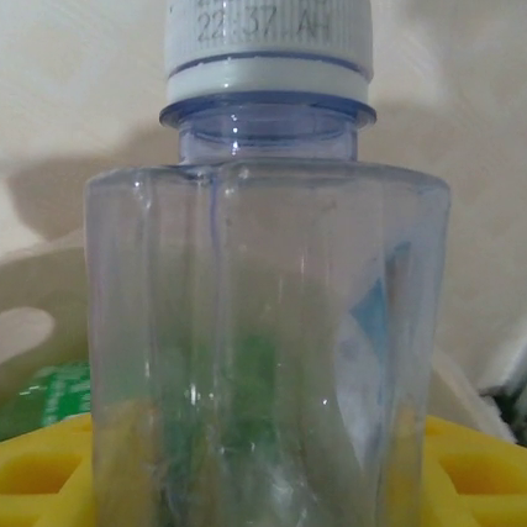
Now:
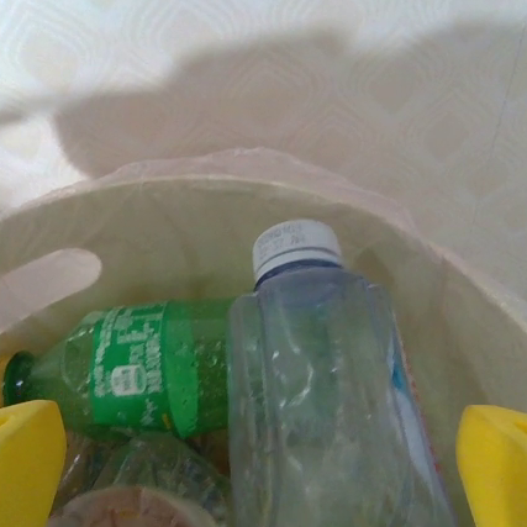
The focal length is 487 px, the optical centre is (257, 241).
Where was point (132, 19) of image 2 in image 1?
[89, 93]
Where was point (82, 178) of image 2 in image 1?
[37, 239]
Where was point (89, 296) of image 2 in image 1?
[40, 354]
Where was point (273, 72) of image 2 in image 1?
hidden
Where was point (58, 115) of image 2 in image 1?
[12, 178]
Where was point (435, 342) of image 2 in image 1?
hidden
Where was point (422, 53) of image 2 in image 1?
hidden
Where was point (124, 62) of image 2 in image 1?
[79, 130]
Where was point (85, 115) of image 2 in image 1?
[40, 177]
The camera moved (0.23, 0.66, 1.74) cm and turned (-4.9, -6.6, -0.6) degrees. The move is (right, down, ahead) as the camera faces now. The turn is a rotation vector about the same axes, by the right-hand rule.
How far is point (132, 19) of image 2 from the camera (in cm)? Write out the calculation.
In image 1: (89, 93)
Lens distortion: small
Corrected for the turn = (89, 93) rotated by (4.9, 6.6, 0.6) degrees = (147, 50)
Disparity in y = 50 - 19 = 31 px
Pixels from centre = 50 - 241 = -191 px
Depth = (focal length · move down - pixels from centre · move ahead) / disparity = (487 · 0.66 - (-191) · 1.74) / 31 = (321.42 - (-332.34)) / 31 = 653.76 / 31 = 21.1 cm
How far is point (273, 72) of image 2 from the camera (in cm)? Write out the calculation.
In image 1: hidden, so can't triangulate
Estimated depth ≈ 22.9 cm
